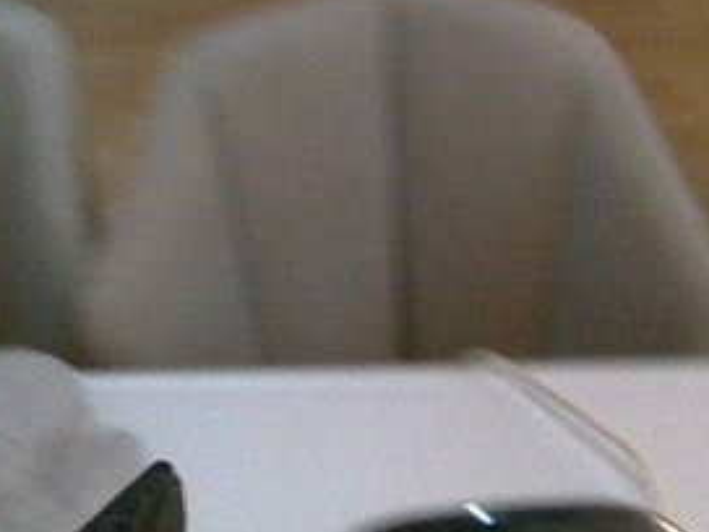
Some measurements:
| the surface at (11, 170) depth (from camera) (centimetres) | 86 |
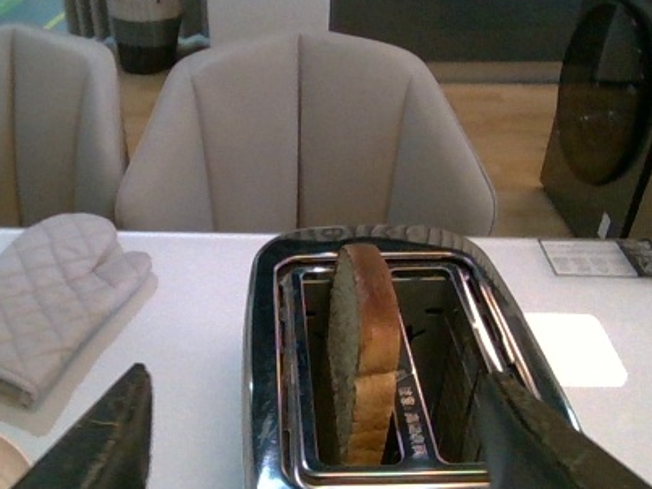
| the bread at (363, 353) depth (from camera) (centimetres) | 30 |
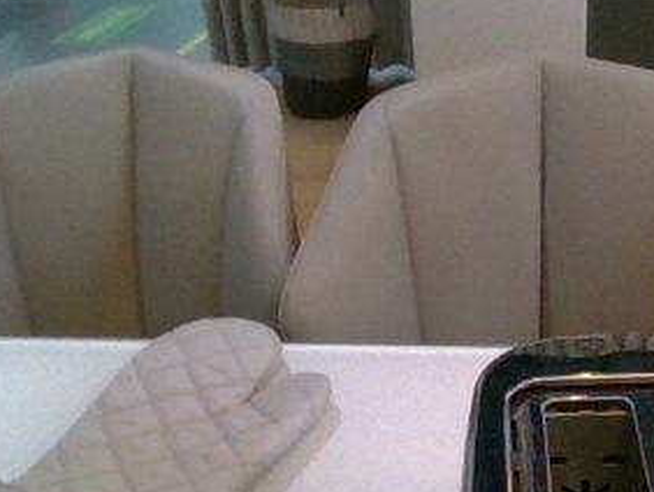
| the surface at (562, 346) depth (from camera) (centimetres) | 41 |
